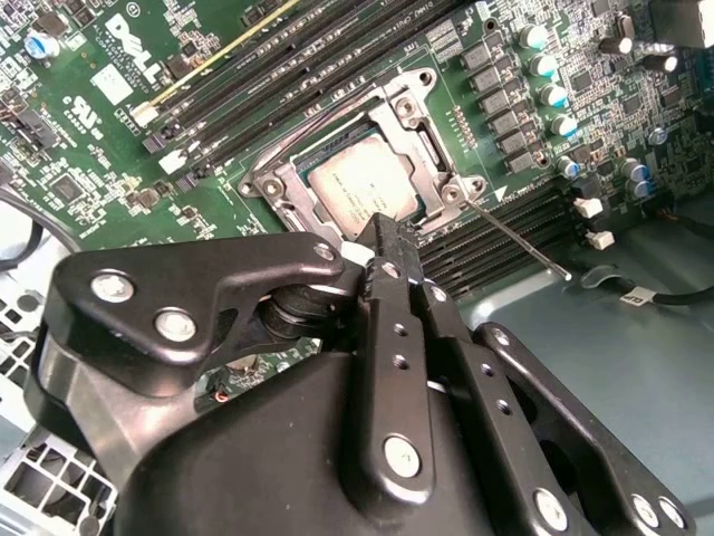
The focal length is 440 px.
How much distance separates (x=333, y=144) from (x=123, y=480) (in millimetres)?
162

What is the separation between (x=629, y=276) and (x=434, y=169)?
105 millimetres

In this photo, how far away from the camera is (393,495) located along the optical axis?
0.060 meters

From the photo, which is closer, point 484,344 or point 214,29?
point 484,344

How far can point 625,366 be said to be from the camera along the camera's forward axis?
0.581 feet

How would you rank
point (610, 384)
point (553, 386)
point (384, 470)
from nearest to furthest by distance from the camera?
point (384, 470) < point (553, 386) < point (610, 384)

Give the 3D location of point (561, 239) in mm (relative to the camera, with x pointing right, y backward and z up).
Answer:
(107, -227, 14)

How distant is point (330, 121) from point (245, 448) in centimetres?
15.8

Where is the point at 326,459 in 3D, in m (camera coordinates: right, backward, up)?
(-0.004, -0.067, -0.030)

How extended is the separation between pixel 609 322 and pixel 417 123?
0.124 m

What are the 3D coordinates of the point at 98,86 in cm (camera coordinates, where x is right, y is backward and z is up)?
(-10.9, -18.6, 7.6)

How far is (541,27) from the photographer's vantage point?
6.79 inches

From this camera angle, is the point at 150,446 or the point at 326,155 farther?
the point at 326,155

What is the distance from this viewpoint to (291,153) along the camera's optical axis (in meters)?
0.200

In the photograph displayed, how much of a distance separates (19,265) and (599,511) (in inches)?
11.05

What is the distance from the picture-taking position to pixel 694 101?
0.194 meters

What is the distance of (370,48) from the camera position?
0.179 m

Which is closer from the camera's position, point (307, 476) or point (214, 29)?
point (307, 476)

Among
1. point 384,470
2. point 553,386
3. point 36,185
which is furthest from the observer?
point 36,185

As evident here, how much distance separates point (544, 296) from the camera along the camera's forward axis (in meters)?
0.230

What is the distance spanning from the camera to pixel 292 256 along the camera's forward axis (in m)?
0.105

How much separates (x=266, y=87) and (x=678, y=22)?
0.531ft

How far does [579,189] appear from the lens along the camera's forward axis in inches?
7.70
